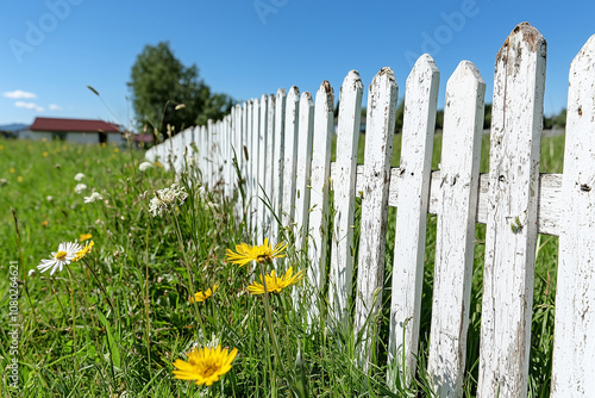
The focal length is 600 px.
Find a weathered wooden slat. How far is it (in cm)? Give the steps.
Location: (412, 218)
Edges: (393, 385), (426, 54)
Size in the image = √((426 − 393)² + (385 − 54)²) = 333 px
Physical size ≈ 85.0 cm
Depth = focal length × physical size ÷ size in the image = 600 × 85.0 ÷ 333 = 153.2 cm
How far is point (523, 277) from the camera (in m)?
1.316
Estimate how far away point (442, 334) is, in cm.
146.9
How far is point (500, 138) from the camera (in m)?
1.349
